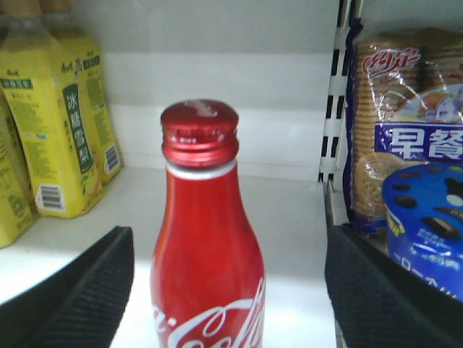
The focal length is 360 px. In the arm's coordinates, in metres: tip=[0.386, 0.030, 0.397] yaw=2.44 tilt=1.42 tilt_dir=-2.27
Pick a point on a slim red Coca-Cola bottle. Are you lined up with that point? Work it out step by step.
Slim red Coca-Cola bottle: pixel (207, 277)
Spot straight below the gripper: (232, 317)
Error right in the picture ≈ -0.009 m
Error up in the picture ≈ 0.006 m
Picture right, in the arm's axes = (cos(yaw), sin(yaw)) = (cos(2.44), sin(2.44)) = (-0.764, 0.645)
Picture up, in the arm's axes = (-sin(yaw), cos(yaw)) = (-0.645, -0.764)
Move = error right · picture right + error up · picture up = -0.009 · (-0.764, 0.645) + 0.006 · (-0.645, -0.764) = (0.003, -0.010) m
Goal = tip + move = (0.386, 0.030) + (0.003, -0.010) = (0.389, 0.020) m
Distance to move = √(0.003² + (-0.010)²) = 0.010 m
Lined up (within 0.02 m)? 0.010 < 0.02, so yes
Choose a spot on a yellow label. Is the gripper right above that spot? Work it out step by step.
Yellow label: pixel (40, 81)
Spot straight below the gripper: (232, 317)
Error right in the picture ≈ -0.169 m
Error up in the picture ≈ 0.229 m
Picture right, in the arm's axes = (cos(yaw), sin(yaw)) = (cos(2.44), sin(2.44)) = (-0.764, 0.645)
Picture up, in the arm's axes = (-sin(yaw), cos(yaw)) = (-0.645, -0.764)
Move = error right · picture right + error up · picture up = -0.169 · (-0.764, 0.645) + 0.229 · (-0.645, -0.764) = (-0.019, -0.284) m
Goal = tip + move = (0.386, 0.030) + (-0.019, -0.284) = (0.367, -0.254) m
Distance to move = √((-0.019)² + (-0.284)²) = 0.285 m
Lined up (within 0.02 m)? 0.285 ≥ 0.02, so no
